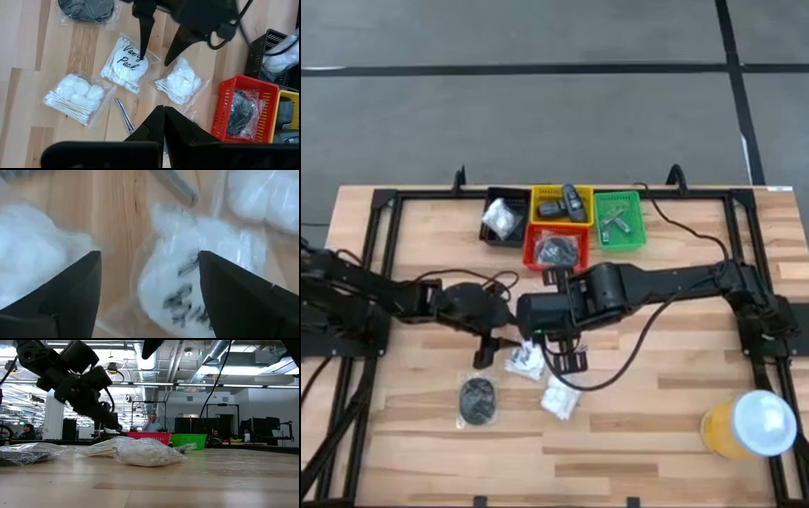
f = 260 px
Relative to where the gripper currently aims, the lettered packet at pixel 186,282 lies 19mm right and 25mm down.
